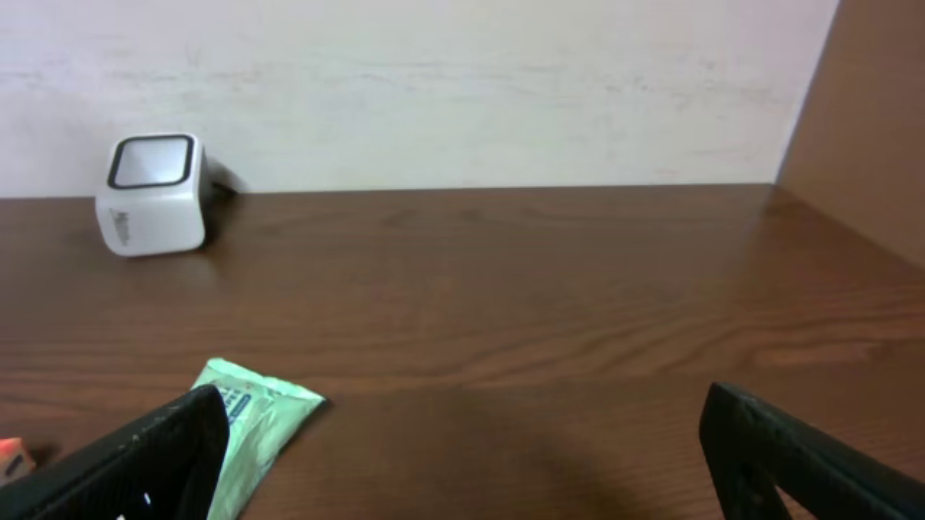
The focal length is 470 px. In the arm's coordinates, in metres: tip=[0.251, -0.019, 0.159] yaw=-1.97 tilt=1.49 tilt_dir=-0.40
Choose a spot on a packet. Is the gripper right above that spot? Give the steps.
Packet: pixel (268, 403)
Where the gripper would land: below the image
Gap right in the image ≈ -0.110 m
Gap up in the image ≈ 0.128 m
Image right, in the arm's axes = (cos(yaw), sin(yaw)) = (cos(-1.97), sin(-1.97)) = (-0.389, -0.921)
Image up, in the arm's axes = (-sin(yaw), cos(yaw)) = (0.921, -0.389)
Move = gap right × image right + gap up × image up = -0.110 × (-0.389, -0.921) + 0.128 × (0.921, -0.389) = (0.161, 0.052) m
Target = tip + move = (0.251, -0.019) + (0.161, 0.052) = (0.412, 0.033) m
Length of the move = √(0.161² + 0.052²) = 0.169 m
Lined up (within 0.02 m)? 0.169 ≥ 0.02, so no
